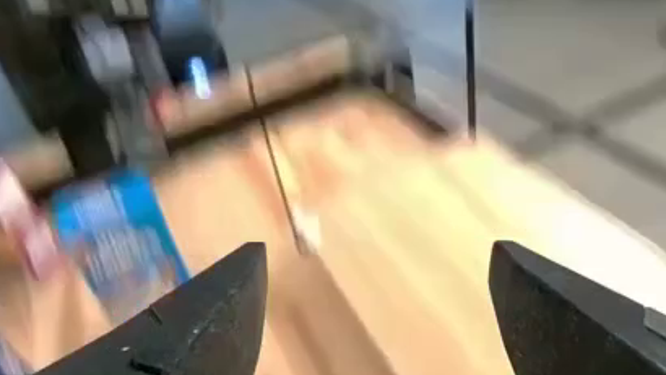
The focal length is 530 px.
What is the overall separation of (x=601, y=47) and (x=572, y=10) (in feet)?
1.672

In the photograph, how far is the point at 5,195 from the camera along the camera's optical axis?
0.492 metres

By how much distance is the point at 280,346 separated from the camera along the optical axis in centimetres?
41.2

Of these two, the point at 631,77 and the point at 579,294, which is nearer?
the point at 579,294

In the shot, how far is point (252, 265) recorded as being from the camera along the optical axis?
0.092 metres

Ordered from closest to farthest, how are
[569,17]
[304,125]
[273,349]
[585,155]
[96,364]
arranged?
[96,364] → [273,349] → [304,125] → [585,155] → [569,17]

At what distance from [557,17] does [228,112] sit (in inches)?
105.40

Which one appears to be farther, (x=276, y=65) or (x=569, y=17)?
(x=569, y=17)

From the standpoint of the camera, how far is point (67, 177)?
25.64 inches

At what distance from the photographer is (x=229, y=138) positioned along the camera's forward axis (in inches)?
27.11

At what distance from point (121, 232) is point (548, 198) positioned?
13.27 inches

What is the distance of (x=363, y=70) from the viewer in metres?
0.746

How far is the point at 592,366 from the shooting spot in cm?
7.2

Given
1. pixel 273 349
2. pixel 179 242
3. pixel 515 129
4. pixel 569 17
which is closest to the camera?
pixel 273 349

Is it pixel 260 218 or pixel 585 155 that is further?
pixel 585 155

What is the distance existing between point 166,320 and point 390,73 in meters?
0.682

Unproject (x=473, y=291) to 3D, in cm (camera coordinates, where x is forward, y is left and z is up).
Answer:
(36.6, -9.8, -7.2)

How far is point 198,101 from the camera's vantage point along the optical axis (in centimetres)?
76.8

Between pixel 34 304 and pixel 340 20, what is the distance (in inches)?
125.30

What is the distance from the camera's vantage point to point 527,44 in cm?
267.3

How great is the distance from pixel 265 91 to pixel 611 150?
157.5 cm

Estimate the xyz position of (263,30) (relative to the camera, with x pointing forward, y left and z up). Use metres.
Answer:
(3.548, 0.464, 1.062)

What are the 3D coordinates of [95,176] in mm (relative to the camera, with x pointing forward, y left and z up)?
(633, 284, 14)
